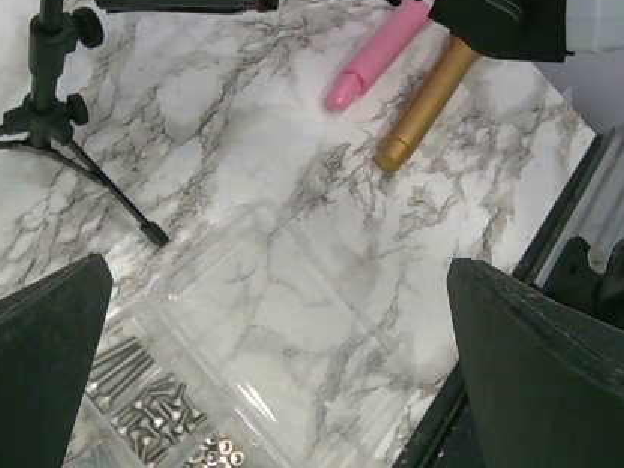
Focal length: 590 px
Q1. Of the spot at pixel (572, 198) and the spot at pixel (21, 195), which one is farther from the camera? Return JSON.
A1. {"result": "spot at pixel (572, 198)"}

Q2. Of the spot at pixel (326, 96) and the spot at pixel (470, 305), which one is farther from the camera? Return JSON.
A2. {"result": "spot at pixel (326, 96)"}

Q3. If I'm looking through this camera, how far away is the spot at pixel (600, 282)? Report lengths in millimetres. Return JSON.
A3. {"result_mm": 537}

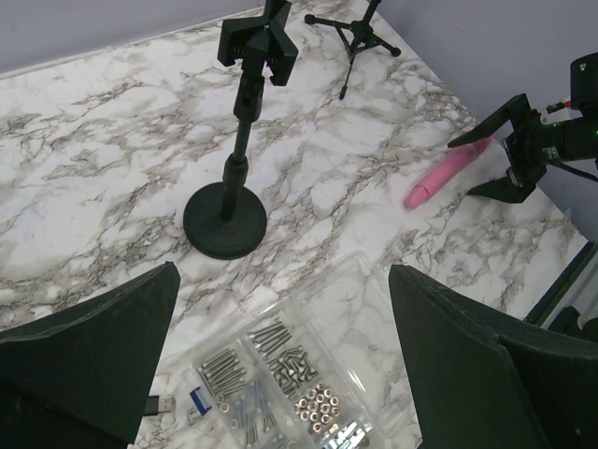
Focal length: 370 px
Q4. Of the spot at pixel (426, 46) and the spot at pixel (124, 197), which one is farther from the camera? Return JSON.
A4. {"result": "spot at pixel (426, 46)"}

Q5. If I'm looking through this camera, how far away is the spot at pixel (133, 264)? Report lengths in millimetres. Return JSON.
A5. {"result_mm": 441}

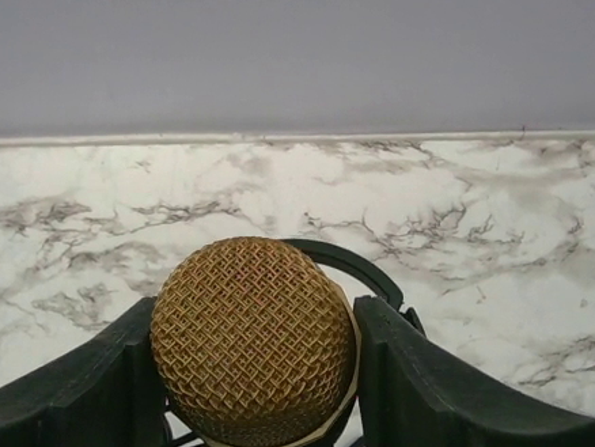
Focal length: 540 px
Q6. If I'm looking through this camera, how far away is the spot at pixel (578, 75)? Report lengths in millimetres. Return JSON.
A6. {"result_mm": 472}

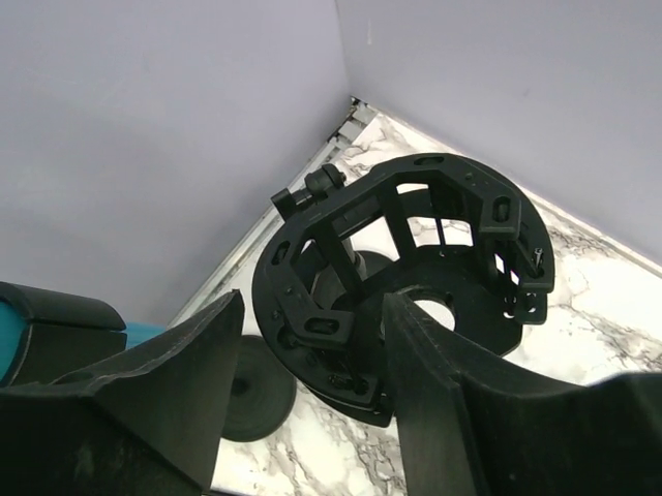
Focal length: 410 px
Q7. If I'm looking through this camera, how far away is the spot at pixel (351, 454)? Report lengths in millimetres. Return JSON.
A7. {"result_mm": 403}

